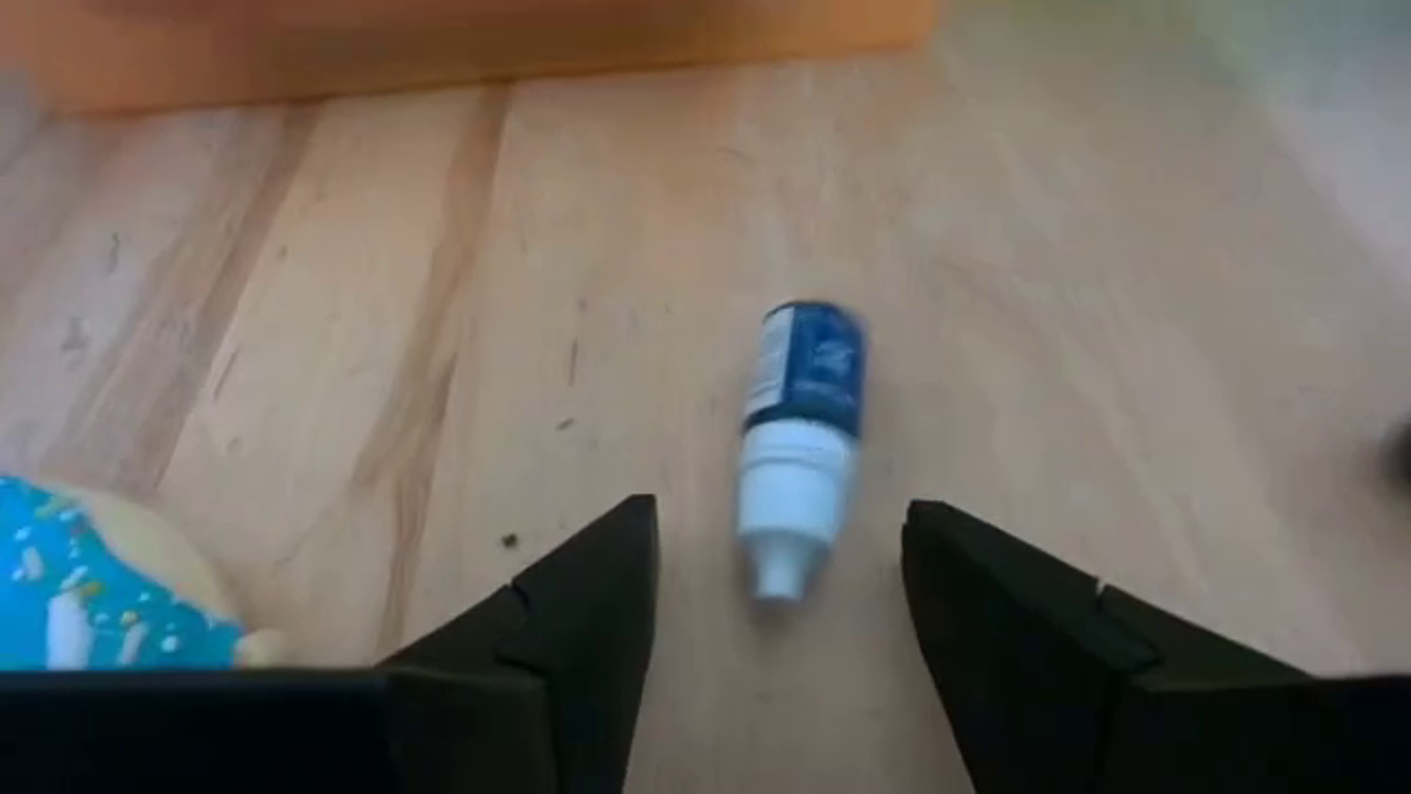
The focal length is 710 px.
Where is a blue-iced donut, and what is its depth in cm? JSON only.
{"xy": [78, 585], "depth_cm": 8.0}
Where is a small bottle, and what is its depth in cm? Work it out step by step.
Pixel: (792, 442)
Opposite edges: (741, 445), (854, 461)
Size in pixels = √((854 - 741)² + (461 - 445)²) = 114 px
True size ≈ 1.7 cm
Distance = focal length × true size / size in pixels = 710 × 1.7 / 114 = 10.6 cm
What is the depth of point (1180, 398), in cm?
12.6
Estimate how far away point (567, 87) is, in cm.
18.2
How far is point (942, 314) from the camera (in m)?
0.138
